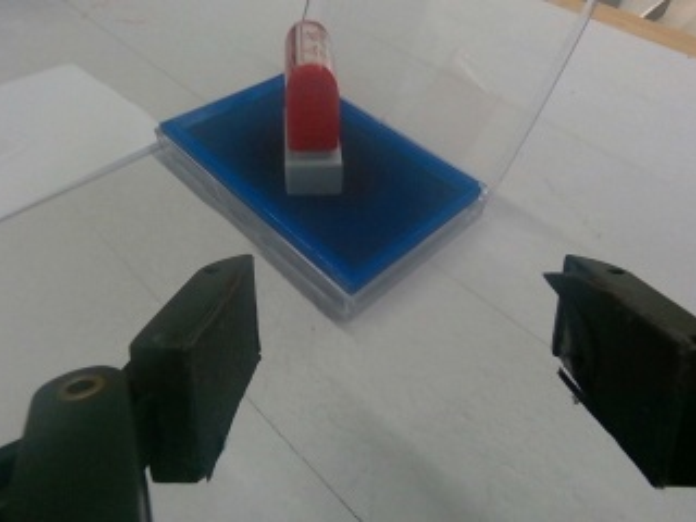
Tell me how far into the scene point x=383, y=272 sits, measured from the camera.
18.0 cm
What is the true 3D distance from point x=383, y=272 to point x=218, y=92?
16.8 cm
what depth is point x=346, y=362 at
17.0 cm
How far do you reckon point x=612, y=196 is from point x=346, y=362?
16.4 cm
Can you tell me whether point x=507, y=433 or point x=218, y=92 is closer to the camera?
Point x=507, y=433
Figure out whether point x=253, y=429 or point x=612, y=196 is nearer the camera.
Point x=253, y=429
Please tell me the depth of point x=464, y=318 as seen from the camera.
18.4 cm
